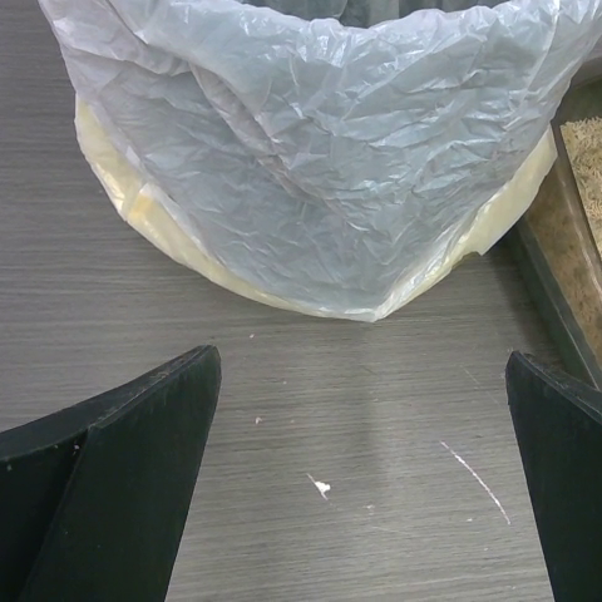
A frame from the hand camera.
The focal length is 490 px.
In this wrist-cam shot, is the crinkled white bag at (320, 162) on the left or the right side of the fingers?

Easy: left.

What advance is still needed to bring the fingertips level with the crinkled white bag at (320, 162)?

It's 6 cm.

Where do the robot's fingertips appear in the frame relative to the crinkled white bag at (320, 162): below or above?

In the frame, the robot's fingertips are below the crinkled white bag at (320, 162).

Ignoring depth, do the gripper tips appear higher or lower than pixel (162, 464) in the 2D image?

In the 2D image, the gripper tips appear higher than pixel (162, 464).

